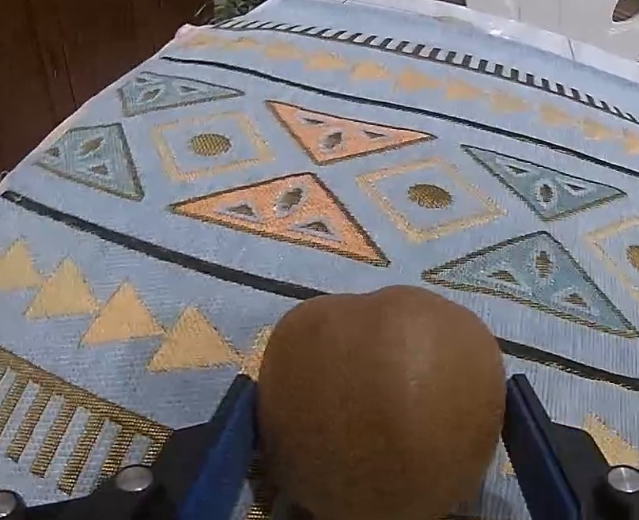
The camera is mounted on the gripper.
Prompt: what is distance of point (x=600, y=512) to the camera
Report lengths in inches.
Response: 2.5 in

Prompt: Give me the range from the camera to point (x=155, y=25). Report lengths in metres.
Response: 1.329 m

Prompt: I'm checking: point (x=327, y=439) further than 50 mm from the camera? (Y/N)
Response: Y

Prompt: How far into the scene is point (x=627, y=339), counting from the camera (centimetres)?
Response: 15.2 cm

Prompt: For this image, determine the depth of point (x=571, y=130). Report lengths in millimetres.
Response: 238 mm

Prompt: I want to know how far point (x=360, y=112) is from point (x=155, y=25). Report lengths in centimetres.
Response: 137.8 cm

